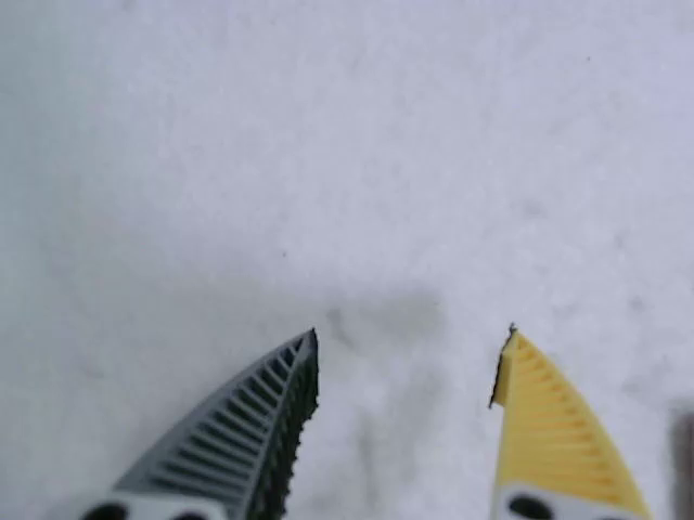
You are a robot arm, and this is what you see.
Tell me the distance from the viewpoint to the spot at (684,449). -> ~14.0 centimeters
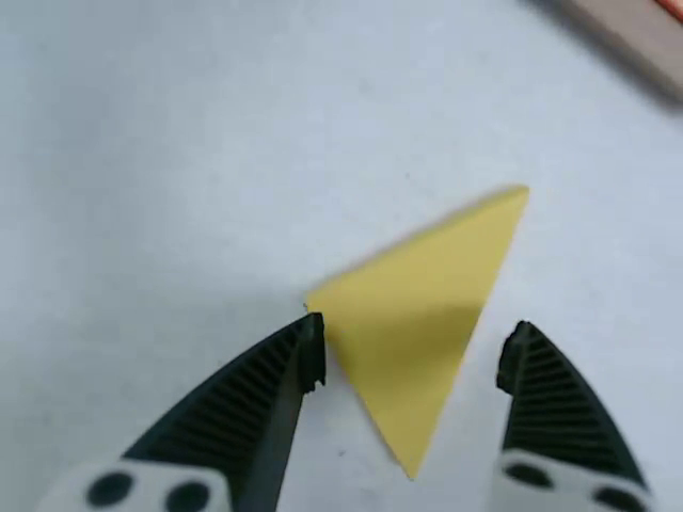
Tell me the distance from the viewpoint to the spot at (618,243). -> ~13.7 centimeters
